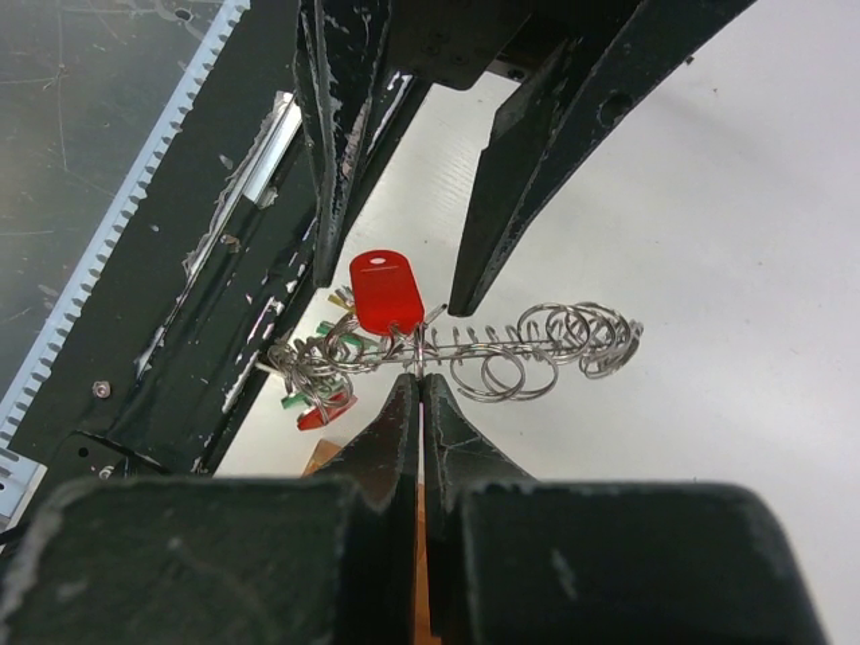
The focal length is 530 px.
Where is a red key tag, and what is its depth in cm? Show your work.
Pixel: (386, 294)
Opposite edges: (355, 297), (417, 288)
Size in pixels = sqrt((417 - 355)**2 + (297 - 288)**2) = 63 px
True size ~ 2.0 cm
Depth = focal length * true size / size in pixels = 530 * 2.0 / 63 = 16.8 cm
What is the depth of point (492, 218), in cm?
16.2
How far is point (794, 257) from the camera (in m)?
0.38
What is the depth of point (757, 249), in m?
0.38
